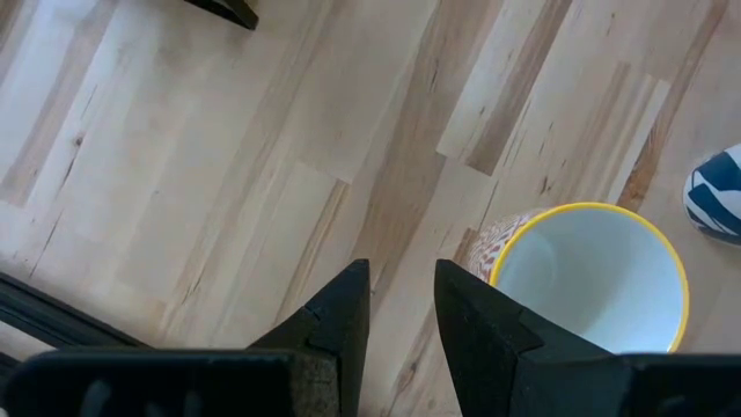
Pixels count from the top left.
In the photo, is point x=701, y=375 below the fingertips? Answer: Yes.
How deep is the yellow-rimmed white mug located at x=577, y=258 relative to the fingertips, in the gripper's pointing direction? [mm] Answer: The axial distance from the jaws to the yellow-rimmed white mug located at x=577, y=258 is 139mm.
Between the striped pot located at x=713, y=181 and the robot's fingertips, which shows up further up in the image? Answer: The striped pot located at x=713, y=181 is further up in the image.
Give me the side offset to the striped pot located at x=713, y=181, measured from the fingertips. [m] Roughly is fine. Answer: With respect to the gripper tips, the lateral displacement of the striped pot located at x=713, y=181 is 0.20m right.
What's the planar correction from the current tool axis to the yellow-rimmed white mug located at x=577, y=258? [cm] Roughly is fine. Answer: To line the gripper up with the yellow-rimmed white mug located at x=577, y=258 in its own frame, it should move 13cm right and 7cm down.
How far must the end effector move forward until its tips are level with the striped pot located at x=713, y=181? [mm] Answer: The approach-axis offset between the TCP and the striped pot located at x=713, y=181 is 129mm.
